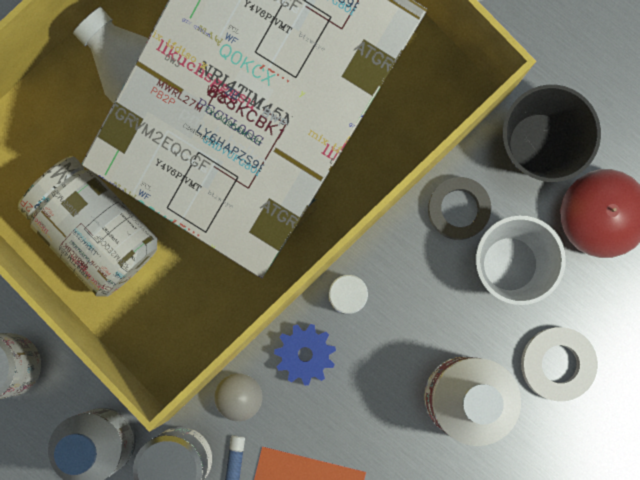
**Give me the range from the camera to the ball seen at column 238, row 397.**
About 4.6 feet

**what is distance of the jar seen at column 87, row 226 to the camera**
About 4.5 feet

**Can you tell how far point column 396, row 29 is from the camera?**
About 4.0 feet

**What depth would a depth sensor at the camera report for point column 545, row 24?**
About 4.8 feet

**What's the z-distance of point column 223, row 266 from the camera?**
About 4.7 feet

